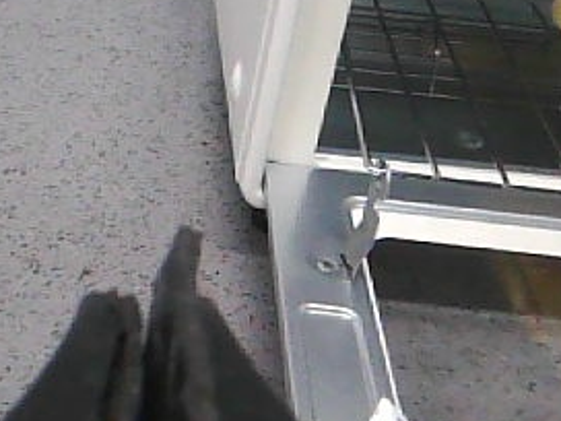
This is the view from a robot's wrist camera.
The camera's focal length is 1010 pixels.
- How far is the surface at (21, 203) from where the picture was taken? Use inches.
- around 15.9 in
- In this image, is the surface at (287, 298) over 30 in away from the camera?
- no
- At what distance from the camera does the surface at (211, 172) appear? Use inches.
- around 17.6 in
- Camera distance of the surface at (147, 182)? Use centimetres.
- around 43.0 cm
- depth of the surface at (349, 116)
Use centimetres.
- around 43.0 cm
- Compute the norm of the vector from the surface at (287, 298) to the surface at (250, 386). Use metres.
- around 0.228 m
